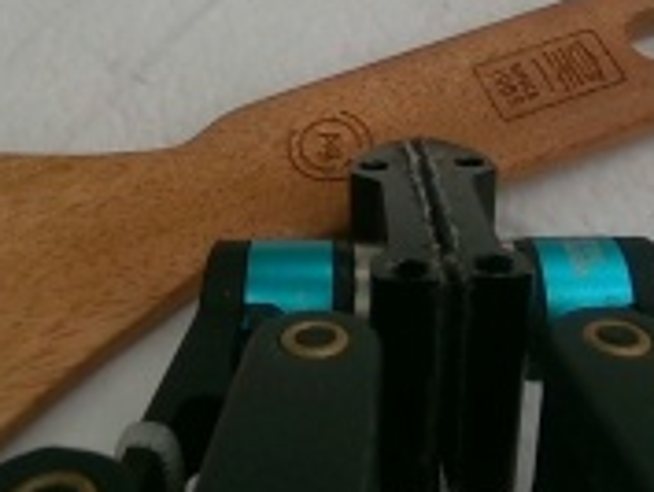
Prompt: By what amount is the spot at column 474, row 83 deeper than the spot at column 201, row 371 (mm)? Format: JSON
Response: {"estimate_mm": 39}

Prompt: Can you see whether the spot at column 153, row 46 or the spot at column 589, row 442 is farther from the camera? Format: JSON
Response: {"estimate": "spot at column 153, row 46"}

Prompt: Depth of the spot at column 223, row 294 from the viewer (mm)? Format: JSON
Response: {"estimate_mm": 79}

